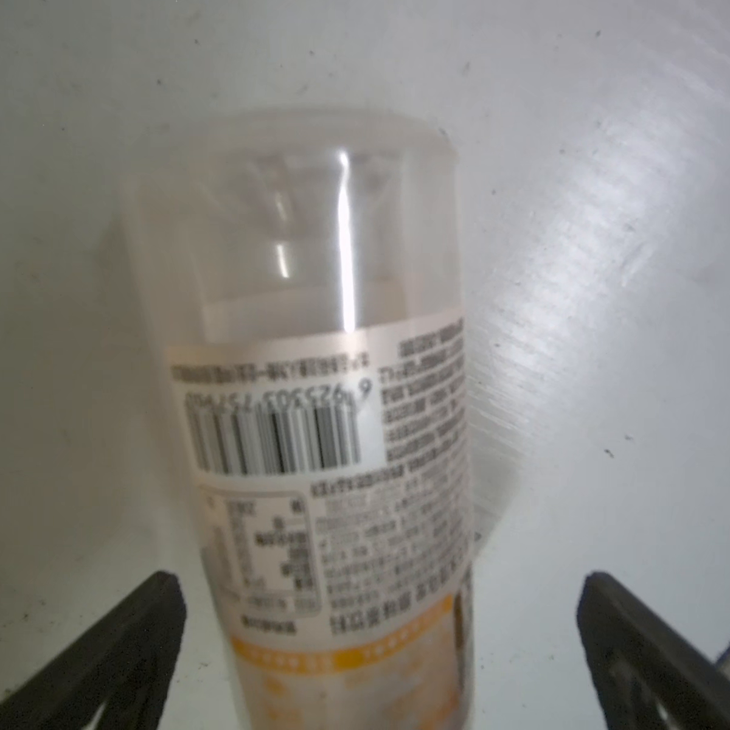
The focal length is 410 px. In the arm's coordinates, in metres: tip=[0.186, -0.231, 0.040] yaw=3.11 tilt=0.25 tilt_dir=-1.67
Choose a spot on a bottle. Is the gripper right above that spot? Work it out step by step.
Bottle: at (292, 224)
Spot straight below the gripper: (382, 593)
Error right in the image: about -0.023 m
Error up in the image: about 0.079 m
Image right, in the arm's axes = (cos(yaw), sin(yaw)) = (cos(3.11), sin(3.11)) = (-1.000, 0.032)
Image up, in the arm's axes = (-sin(yaw), cos(yaw)) = (-0.032, -1.000)
Move = error right * image right + error up * image up = -0.023 * (-1.000, 0.032) + 0.079 * (-0.032, -1.000) = (0.020, -0.080) m
Target = tip + move = (0.186, -0.231) + (0.020, -0.080) = (0.206, -0.311) m
Distance to move = sqrt(0.020^2 + (-0.080)^2) = 0.082 m
Lined up (within 0.02 m)? 0.082 >= 0.02, so no
